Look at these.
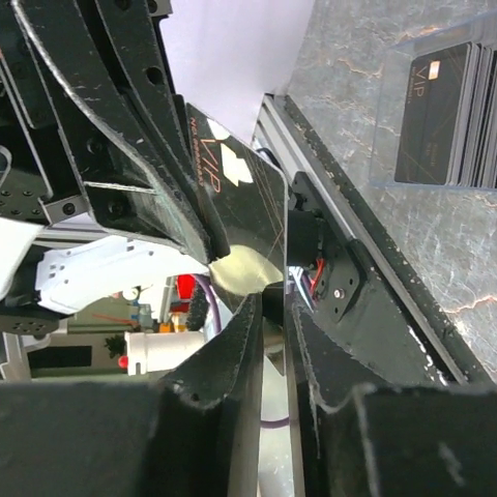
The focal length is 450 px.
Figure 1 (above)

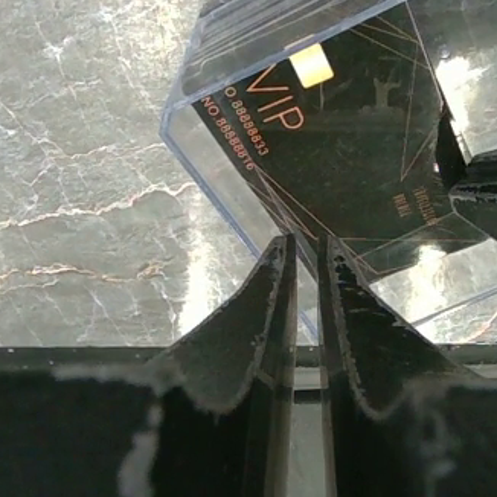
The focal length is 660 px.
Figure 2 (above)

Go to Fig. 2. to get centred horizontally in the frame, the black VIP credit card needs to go left.
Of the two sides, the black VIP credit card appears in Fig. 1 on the right.
